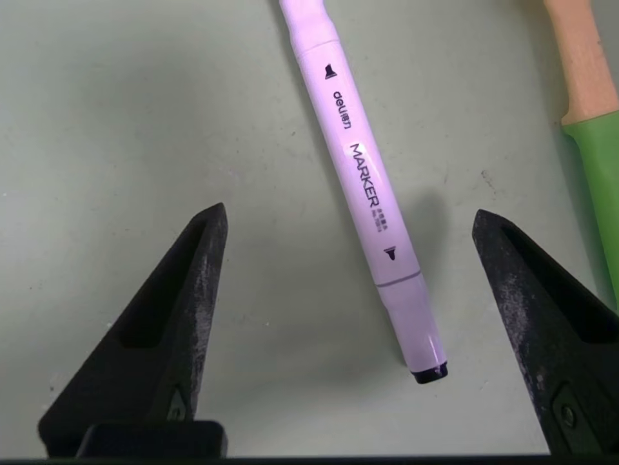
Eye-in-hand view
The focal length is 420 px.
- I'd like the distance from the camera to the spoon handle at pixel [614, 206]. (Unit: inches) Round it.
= 5
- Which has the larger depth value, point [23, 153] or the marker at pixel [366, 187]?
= point [23, 153]
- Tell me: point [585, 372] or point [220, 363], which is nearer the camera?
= point [585, 372]
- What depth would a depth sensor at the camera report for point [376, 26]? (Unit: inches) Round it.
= 6
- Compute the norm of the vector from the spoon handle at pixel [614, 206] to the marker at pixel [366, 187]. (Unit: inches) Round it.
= 3
